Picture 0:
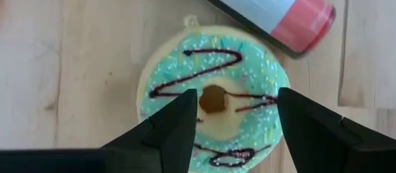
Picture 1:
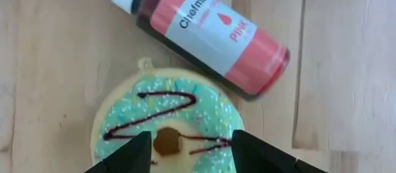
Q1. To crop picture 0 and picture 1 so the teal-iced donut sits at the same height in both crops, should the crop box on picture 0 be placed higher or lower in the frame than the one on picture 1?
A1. Higher

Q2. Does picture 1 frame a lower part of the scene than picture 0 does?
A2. No

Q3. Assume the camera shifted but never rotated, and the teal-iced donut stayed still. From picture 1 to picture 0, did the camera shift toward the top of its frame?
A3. No

